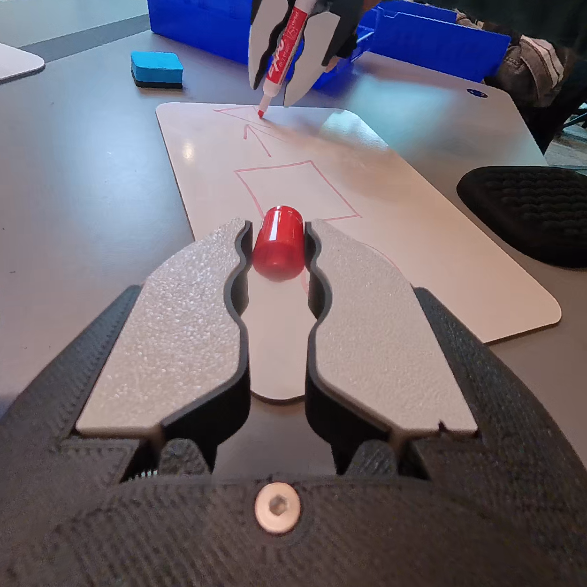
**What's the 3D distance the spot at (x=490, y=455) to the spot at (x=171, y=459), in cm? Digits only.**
5

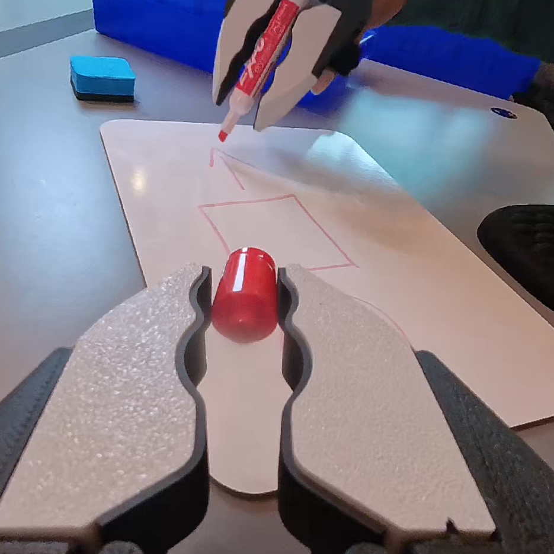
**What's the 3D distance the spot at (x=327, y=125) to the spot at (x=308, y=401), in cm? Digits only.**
44

